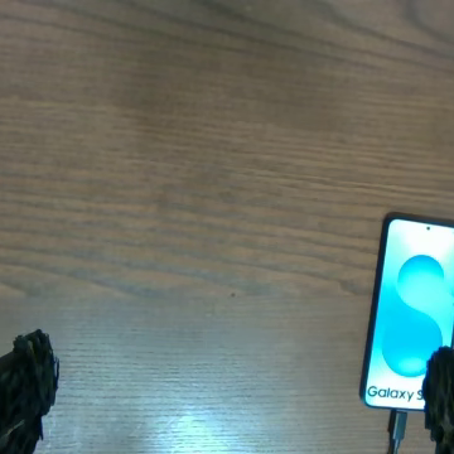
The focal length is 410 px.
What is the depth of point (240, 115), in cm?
32.4
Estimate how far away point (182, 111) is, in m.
0.315
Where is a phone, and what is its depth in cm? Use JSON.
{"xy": [423, 241], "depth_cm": 34.2}
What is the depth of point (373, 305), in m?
0.340
